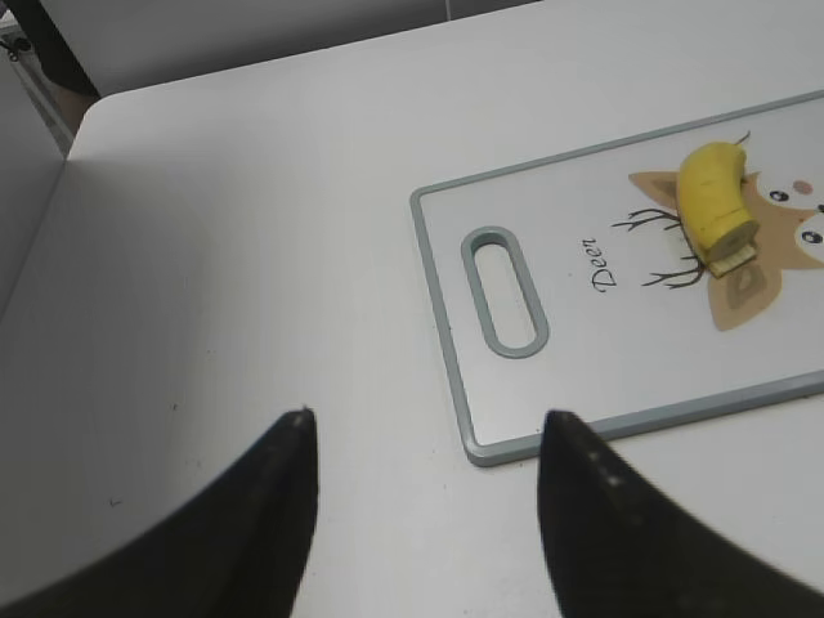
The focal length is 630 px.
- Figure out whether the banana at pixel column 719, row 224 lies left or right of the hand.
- right
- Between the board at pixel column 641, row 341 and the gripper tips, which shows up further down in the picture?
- the gripper tips
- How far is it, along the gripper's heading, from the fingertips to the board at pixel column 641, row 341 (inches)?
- 9.2 in
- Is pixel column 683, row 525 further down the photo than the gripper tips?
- yes
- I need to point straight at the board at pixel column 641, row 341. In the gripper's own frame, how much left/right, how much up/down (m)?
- 0.128 m right and 0.084 m down
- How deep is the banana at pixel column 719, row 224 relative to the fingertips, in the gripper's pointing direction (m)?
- 0.268 m
